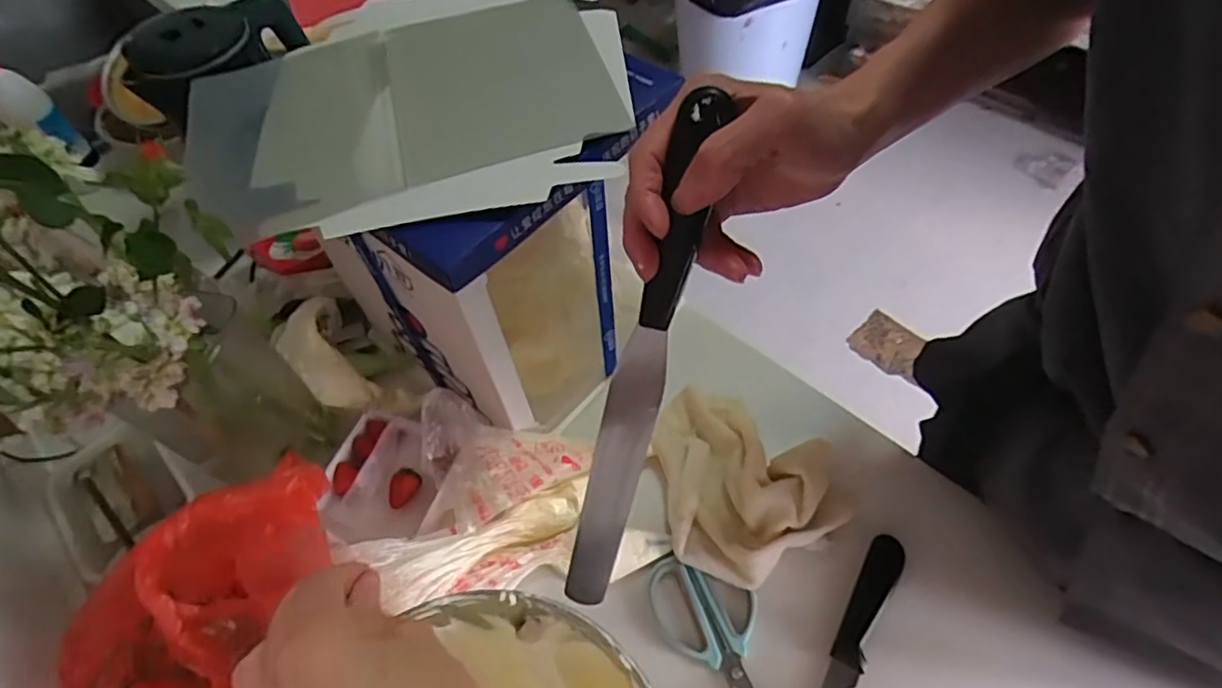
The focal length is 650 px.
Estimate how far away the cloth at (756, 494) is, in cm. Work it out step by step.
Endpoints: (654, 431), (848, 520)
Real size: about 20.4 cm
Size in the image = sqrt((848 - 654)^2 + (520 - 431)^2) = 213 px
Distance = focal length * real size / size in the image = 650 * 20.4 / 213 = 62.3 cm
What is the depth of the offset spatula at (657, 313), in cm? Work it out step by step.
Endpoints: (711, 87), (578, 603)
Real size: about 30.1 cm
Size in the image = sqrt((711 - 578)^2 + (603 - 87)^2) = 533 px
Distance = focal length * real size / size in the image = 650 * 30.1 / 533 = 36.7 cm
